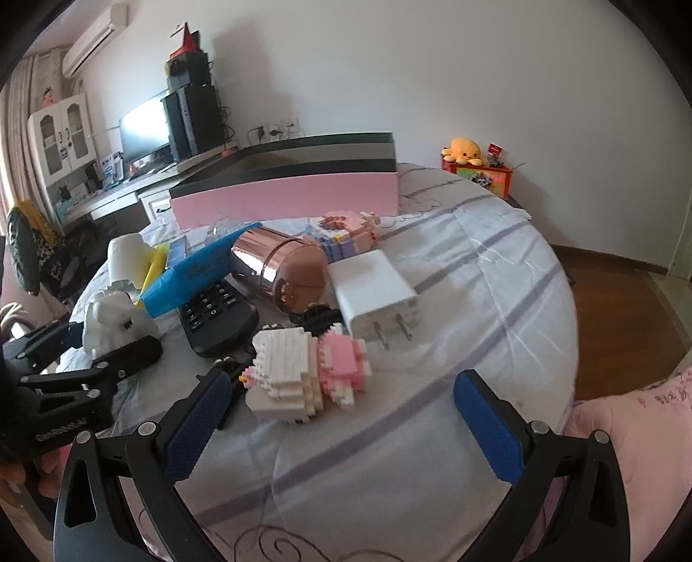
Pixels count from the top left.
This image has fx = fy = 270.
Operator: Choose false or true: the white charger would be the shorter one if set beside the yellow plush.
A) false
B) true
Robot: B) true
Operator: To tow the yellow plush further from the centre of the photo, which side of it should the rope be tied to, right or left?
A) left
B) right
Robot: B) right
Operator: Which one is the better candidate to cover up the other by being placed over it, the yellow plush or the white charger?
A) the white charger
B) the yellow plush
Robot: B) the yellow plush
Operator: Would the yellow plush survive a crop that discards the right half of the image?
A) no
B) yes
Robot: A) no
